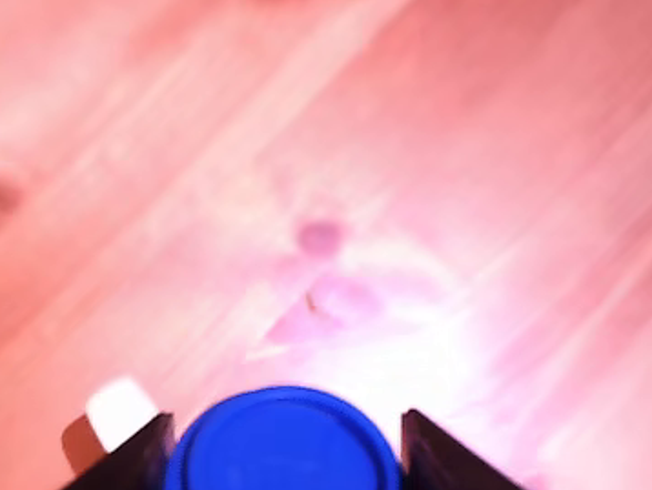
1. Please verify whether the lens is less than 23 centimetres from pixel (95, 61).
No
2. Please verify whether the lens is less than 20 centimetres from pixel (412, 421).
Yes
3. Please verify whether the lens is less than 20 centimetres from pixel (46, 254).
No
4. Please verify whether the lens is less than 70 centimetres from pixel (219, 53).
Yes
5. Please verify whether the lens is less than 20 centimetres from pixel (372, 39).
No
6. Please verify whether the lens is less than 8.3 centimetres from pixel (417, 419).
No
